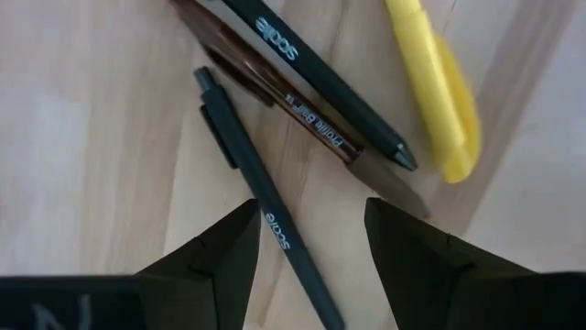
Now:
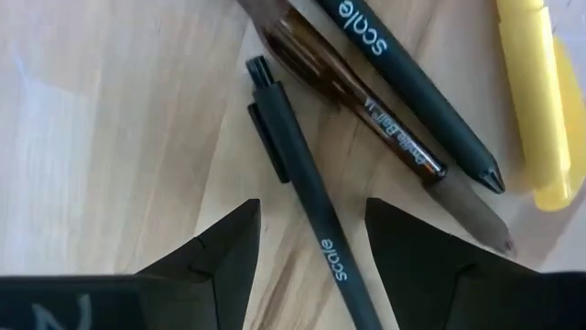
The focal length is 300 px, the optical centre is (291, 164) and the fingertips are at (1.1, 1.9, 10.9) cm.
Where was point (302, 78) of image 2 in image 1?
[238, 81]
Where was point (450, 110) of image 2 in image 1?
[359, 100]
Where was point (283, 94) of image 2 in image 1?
[224, 95]
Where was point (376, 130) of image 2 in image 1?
[299, 119]
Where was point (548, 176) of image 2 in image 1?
[448, 151]
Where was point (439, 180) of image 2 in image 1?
[355, 158]
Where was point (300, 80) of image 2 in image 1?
[237, 82]
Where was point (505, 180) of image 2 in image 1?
[419, 160]
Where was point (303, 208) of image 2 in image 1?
[250, 189]
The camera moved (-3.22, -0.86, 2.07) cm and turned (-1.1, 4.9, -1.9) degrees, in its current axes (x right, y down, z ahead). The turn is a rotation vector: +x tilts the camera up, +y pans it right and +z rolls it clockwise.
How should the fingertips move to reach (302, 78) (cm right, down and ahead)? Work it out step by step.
Match in image 1: (238, 81)
Lens distortion: small
Corrected for the turn = (238, 81) rotated by (1.1, -4.9, 1.9) degrees = (214, 71)
Disparity in x = 214 − 302 = -88 px
Pixels from centre = 214 − 291 = -77 px
Depth = (focal length × move right − pixels from centre × move ahead) ÷ disparity = (300 × (-3.22) − (-77) × 2.07) ÷ (-88) = (-966 − (-159.39)) ÷ (-88) = -806.61 ÷ (-88) = 9.2 cm
Right of the camera = (x − centre x) × depth ÷ focal length = (302 − 291) × 9.2 ÷ 300 = 0.3 cm
Down from the camera = (y − centre y) × depth ÷ focal length = (78 − 164) × 9.2 ÷ 300 = -2.6 cm
Offset = (right, down, depth) − fingertips = (0.3, -2.6, 9.2) − (1.1, 1.9, 10.9) = (-0.8, -4.5, -1.7) cm
Between the fingers? no
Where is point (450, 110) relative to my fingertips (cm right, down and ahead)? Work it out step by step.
Match in image 1: (359, 100)
Lens distortion: small
Corrected for the turn = (359, 100) rotated by (1.1, -4.9, 1.9) degrees = (335, 97)
Disparity in x = 335 − 450 = -115 px
Pixels from centre = 335 − 291 = 44 px
Depth = (focal length × move right − pixels from centre × move ahead) ÷ disparity = (300 × (-3.22) − 44 × 2.07) ÷ (-115) = (-966 − 91.08) ÷ (-115) = -1057.08 ÷ (-115) = 9.2 cm
Right of the camera = (x − centre x) × depth ÷ focal length = (450 − 291) × 9.2 ÷ 300 = 4.9 cm
Down from the camera = (y − centre y) × depth ÷ focal length = (110 − 164) × 9.2 ÷ 300 = -1.7 cm
Offset = (right, down, depth) − fingertips = (4.9, -1.7, 9.2) − (1.1, 1.9, 10.9) = (3.8, -3.6, -1.7) cm
Between the fingers? no
